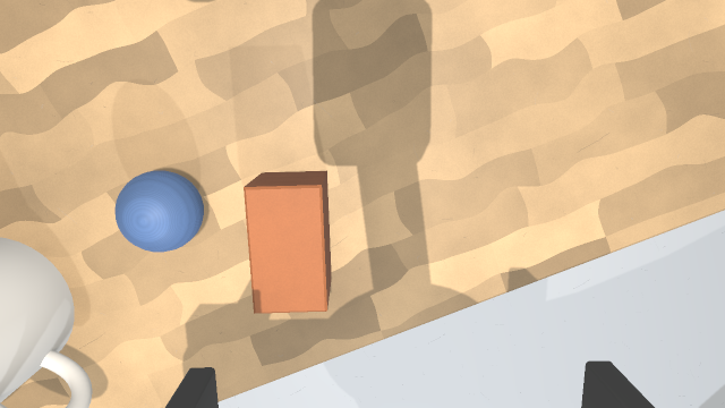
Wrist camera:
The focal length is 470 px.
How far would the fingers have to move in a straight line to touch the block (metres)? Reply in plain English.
From the fingertips, the distance to the block comes to 0.108 metres.

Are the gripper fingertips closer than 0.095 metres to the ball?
no

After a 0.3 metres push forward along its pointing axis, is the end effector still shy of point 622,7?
no

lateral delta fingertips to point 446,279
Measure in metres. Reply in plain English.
Compared with the fingertips, point 446,279 sits off to the side by 0.041 metres right.

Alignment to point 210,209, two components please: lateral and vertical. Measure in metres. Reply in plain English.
The sideways and vertical offset from the gripper's axis to point 210,209 is 0.097 metres left and 0.019 metres up.

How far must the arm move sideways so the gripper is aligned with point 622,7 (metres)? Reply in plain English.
The side-to-side move that centers the gripper on point 622,7 is 0.128 metres right.

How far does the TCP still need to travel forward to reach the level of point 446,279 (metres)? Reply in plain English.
For the fingertips to be even with point 446,279, the arm must advance 0.146 metres.

